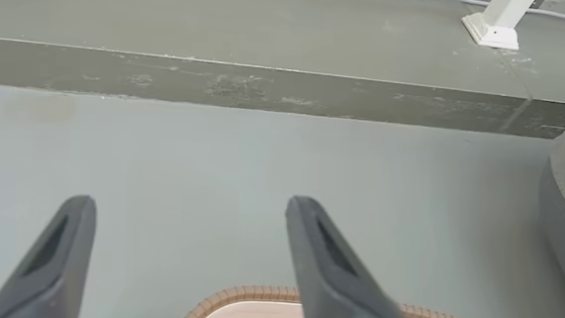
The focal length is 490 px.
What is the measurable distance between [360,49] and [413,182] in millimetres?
206

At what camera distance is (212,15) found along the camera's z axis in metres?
0.70

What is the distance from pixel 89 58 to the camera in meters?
0.59

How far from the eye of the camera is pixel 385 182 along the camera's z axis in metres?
0.68

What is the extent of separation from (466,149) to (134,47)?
1.631 ft

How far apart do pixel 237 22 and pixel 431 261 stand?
16.06 inches

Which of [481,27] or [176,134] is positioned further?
[481,27]

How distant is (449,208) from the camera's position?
0.68 m

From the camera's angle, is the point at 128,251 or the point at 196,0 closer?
the point at 128,251

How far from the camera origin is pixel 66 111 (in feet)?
1.97

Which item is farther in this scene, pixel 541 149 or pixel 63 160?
pixel 541 149

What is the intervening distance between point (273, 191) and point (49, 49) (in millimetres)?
334

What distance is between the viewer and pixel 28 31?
1.872 feet

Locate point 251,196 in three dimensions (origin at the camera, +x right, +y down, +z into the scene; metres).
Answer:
(-0.038, 0.046, 0.597)

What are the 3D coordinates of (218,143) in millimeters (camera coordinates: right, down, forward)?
(-84, -22, 640)

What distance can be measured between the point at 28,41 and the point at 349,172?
1.468 ft

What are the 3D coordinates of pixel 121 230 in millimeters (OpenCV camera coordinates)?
(-176, 78, 510)

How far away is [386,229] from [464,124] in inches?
10.02

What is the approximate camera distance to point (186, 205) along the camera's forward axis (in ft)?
1.84

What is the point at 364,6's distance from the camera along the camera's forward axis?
83.2 centimetres

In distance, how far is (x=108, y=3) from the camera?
2.157 feet
